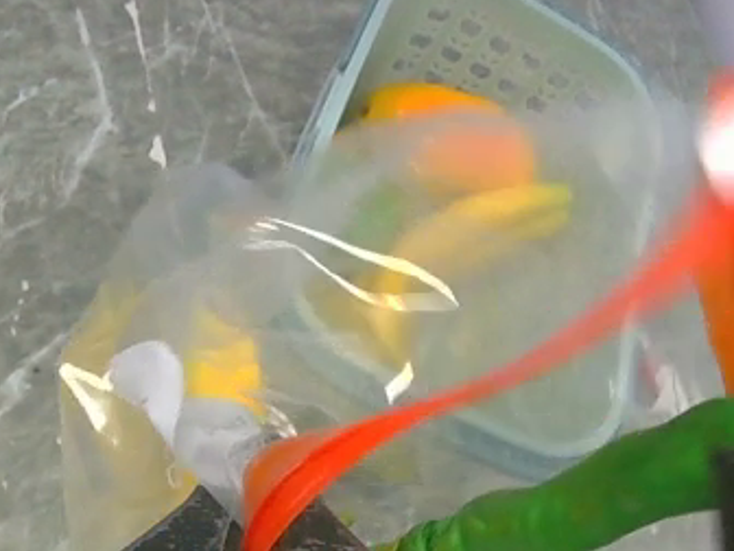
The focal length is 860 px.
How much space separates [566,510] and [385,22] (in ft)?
1.267

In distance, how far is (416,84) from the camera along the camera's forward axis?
0.550 meters

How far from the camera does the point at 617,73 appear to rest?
541 mm

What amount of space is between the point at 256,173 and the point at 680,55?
506 mm

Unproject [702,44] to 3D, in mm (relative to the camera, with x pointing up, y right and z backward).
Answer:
(234, 341, -922)

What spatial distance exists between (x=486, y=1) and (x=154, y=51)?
0.781ft

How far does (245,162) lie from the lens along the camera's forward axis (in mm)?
609

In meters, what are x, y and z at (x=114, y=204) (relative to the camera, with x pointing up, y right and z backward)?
(0.046, -0.163, -0.549)

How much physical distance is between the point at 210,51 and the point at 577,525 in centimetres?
52.3

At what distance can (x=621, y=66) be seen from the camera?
53.9 centimetres

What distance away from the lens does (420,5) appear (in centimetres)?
53.1

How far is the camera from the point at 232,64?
643mm

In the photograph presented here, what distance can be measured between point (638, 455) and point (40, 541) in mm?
361

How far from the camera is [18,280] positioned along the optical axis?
49.9 centimetres

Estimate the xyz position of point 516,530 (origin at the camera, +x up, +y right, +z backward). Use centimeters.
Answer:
(-6.1, 3.6, -20.4)

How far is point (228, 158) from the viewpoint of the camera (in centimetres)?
60.3

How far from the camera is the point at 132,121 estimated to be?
0.583 metres
